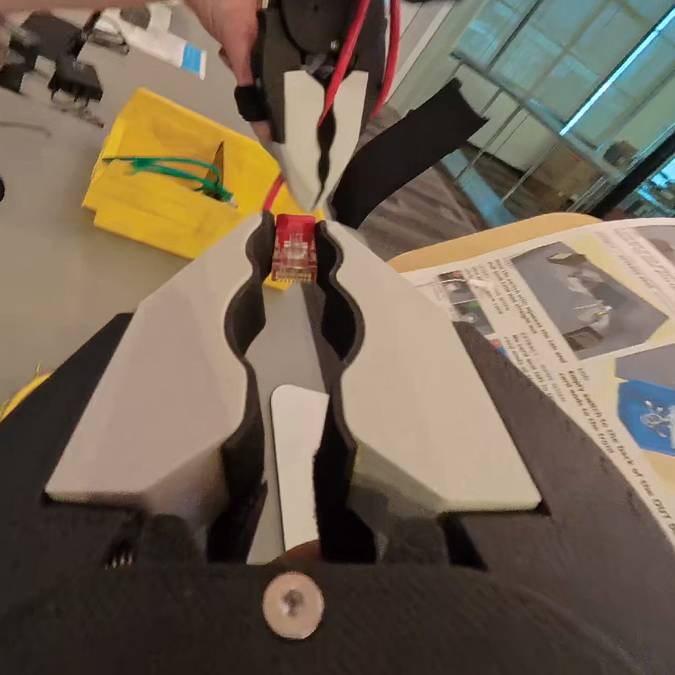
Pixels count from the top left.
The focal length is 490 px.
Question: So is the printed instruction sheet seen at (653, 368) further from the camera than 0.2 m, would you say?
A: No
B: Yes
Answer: B

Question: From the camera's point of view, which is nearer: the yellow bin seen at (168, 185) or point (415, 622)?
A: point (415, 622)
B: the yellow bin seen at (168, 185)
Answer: A

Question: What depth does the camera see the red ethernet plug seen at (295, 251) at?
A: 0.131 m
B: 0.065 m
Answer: A

